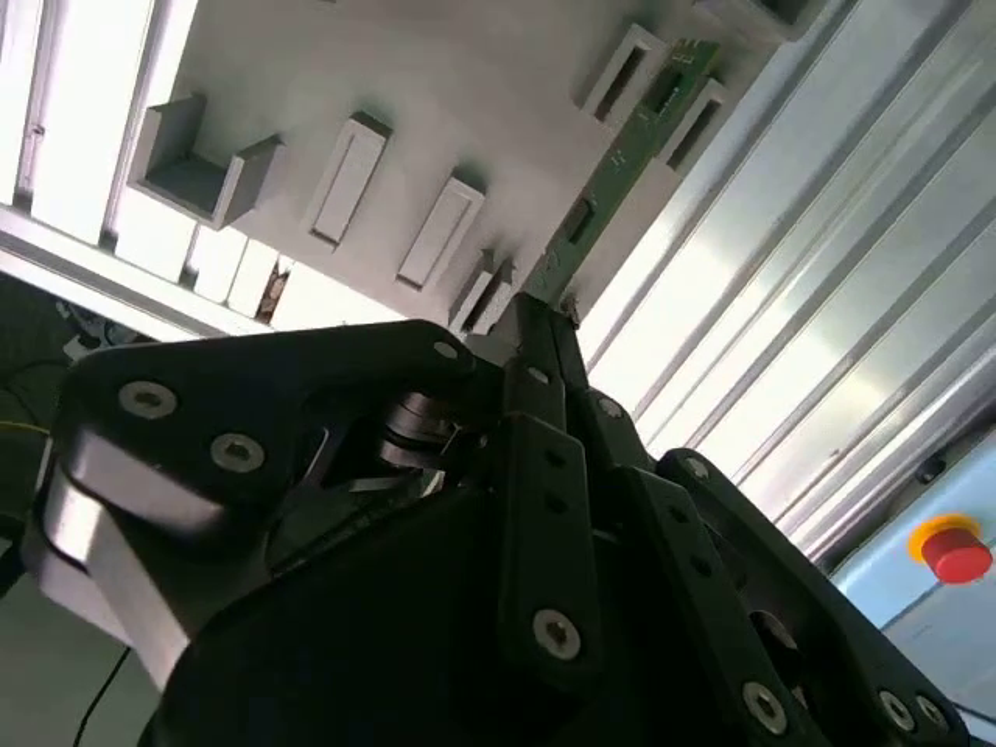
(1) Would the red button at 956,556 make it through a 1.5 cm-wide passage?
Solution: no
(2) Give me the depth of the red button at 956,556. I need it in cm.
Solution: 31.8 cm
